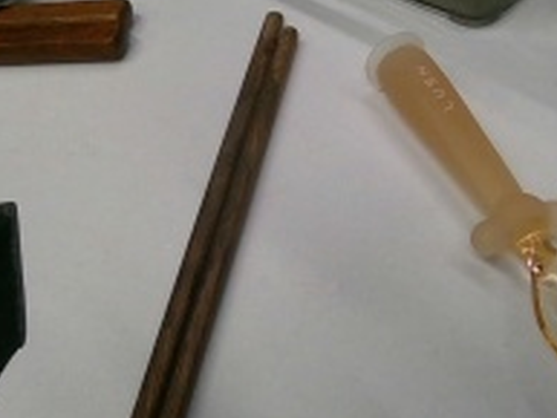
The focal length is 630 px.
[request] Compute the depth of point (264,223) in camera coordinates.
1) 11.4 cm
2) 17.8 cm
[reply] 2) 17.8 cm
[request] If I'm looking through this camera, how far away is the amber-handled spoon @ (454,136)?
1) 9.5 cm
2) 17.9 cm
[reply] 2) 17.9 cm
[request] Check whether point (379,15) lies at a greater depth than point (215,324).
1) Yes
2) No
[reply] 1) Yes
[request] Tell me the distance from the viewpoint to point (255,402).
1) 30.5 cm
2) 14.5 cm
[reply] 2) 14.5 cm
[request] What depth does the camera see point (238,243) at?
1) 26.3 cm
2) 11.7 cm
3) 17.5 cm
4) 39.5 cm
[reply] 3) 17.5 cm
